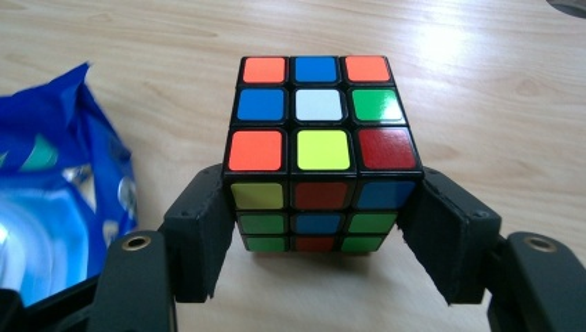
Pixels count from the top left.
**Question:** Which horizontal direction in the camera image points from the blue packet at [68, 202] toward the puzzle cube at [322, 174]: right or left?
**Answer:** Right.

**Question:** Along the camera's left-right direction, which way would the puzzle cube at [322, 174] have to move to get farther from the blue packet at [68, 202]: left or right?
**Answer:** Right.

